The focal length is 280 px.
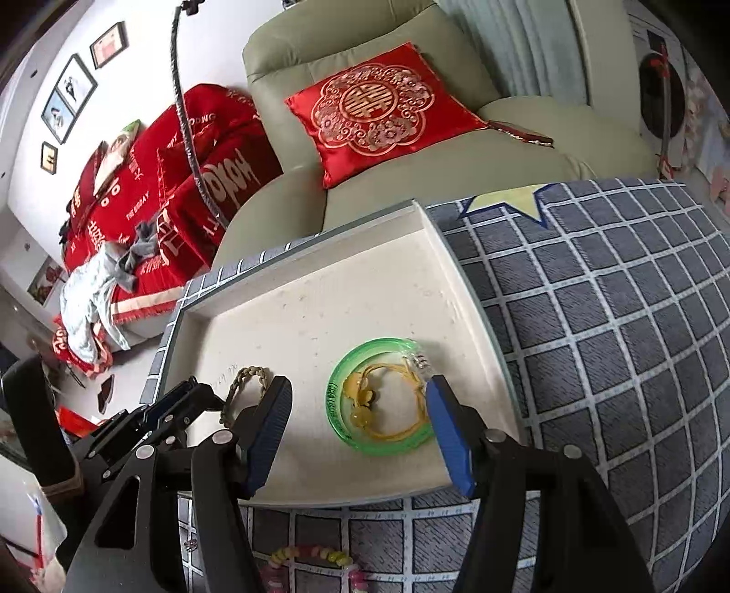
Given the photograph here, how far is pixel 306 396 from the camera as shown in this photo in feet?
0.641

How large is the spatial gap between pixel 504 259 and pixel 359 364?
5.41 inches

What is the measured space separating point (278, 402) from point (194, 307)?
252 millimetres

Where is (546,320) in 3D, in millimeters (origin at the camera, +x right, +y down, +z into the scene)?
(126, 6, 157)

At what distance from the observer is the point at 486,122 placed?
0.484m

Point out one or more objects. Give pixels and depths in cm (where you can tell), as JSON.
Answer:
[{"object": "green bangle", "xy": [339, 410]}, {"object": "shallow white tray", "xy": [320, 255], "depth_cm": 25.7}, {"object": "coloured bead bracelet", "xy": [314, 559]}, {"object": "yellow cord necklace", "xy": [392, 431]}, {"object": "braided brown bracelet", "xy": [249, 379]}, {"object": "cloth", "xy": [615, 319]}]

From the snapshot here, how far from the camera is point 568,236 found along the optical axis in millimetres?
180

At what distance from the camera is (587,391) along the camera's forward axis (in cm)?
12.0

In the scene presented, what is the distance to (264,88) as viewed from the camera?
2.206 feet

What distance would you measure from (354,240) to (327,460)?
0.598 feet

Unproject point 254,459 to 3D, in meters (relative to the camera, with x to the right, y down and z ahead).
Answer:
(-0.030, 0.044, 0.071)

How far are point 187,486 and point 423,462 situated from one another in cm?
12.3

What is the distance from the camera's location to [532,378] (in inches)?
5.60

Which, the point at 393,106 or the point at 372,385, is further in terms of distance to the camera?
the point at 393,106

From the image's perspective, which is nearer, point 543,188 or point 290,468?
point 290,468

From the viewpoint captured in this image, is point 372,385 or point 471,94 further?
point 471,94

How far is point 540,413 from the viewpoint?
12.9cm

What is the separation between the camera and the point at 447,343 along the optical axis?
7.00 inches
